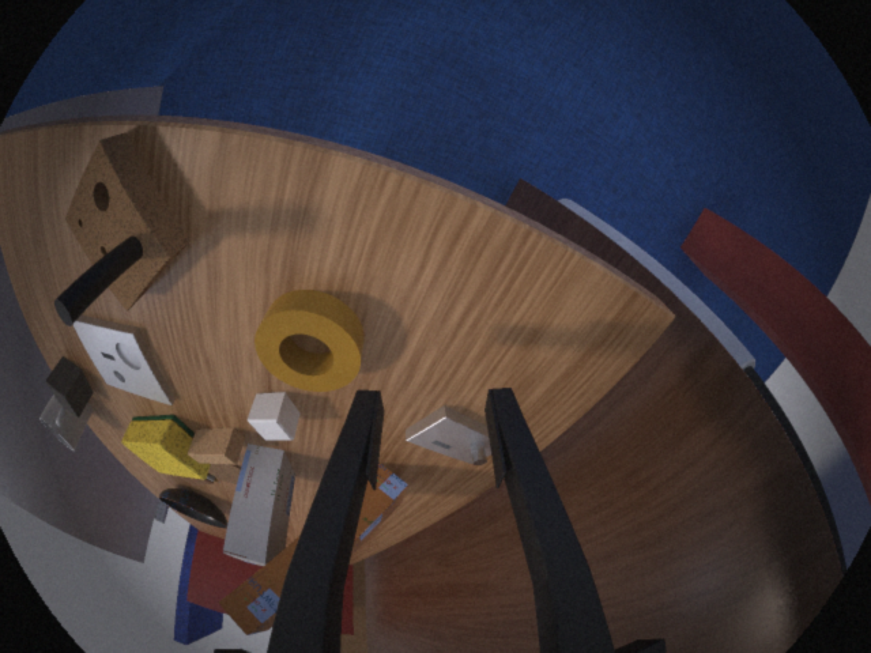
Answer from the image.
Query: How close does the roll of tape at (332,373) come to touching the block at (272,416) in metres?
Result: 0.034 m
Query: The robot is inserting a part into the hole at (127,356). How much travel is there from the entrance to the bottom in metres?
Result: 0.003 m
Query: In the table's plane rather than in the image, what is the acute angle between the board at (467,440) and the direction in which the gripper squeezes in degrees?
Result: 45°
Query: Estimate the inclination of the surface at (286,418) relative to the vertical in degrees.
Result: 1°
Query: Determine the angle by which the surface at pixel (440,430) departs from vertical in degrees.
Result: 89°
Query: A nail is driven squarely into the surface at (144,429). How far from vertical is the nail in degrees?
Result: 90°
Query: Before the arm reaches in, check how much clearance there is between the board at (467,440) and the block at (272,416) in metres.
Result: 0.088 m
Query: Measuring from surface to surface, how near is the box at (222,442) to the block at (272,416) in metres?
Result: 0.064 m
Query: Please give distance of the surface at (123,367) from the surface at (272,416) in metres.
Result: 0.171 m
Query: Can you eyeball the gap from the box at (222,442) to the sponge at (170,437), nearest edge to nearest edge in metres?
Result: 0.011 m
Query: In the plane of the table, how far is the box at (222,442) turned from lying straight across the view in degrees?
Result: 12°
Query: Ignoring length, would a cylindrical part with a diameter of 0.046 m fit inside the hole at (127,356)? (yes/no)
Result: no
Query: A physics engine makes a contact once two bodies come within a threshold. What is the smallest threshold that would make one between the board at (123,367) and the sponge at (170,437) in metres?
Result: 0.033 m
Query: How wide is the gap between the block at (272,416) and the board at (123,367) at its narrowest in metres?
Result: 0.103 m
